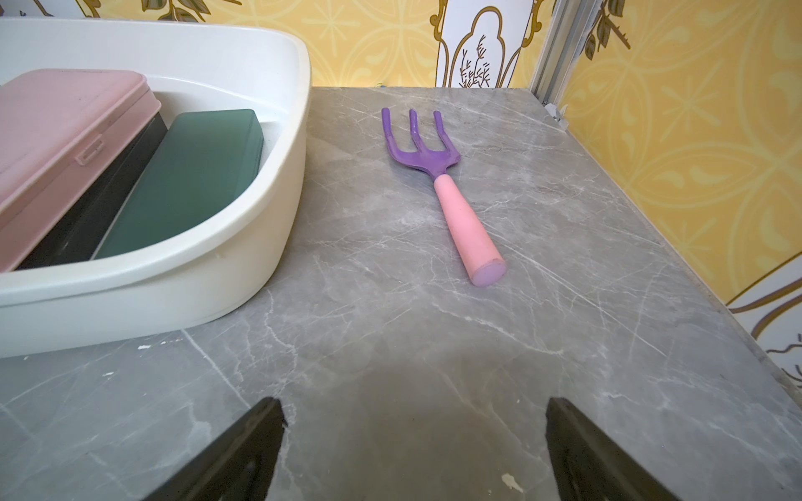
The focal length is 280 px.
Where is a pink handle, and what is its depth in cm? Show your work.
Position in the image: (483, 261)
Edges: (452, 236), (480, 222)
Apparent size = sqrt((480 - 452)**2 + (236 - 222)**2) = 31 px
Actual size ~ 2.3 cm
Depth = focal length * actual size / apparent size = 280 * 2.3 / 31 = 20.8 cm
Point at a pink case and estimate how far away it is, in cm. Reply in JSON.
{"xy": [73, 115], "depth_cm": 19.7}
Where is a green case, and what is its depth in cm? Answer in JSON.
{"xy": [201, 168], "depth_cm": 21.9}
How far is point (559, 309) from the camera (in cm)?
20.0
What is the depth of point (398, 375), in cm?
16.5
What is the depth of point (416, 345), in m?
0.177
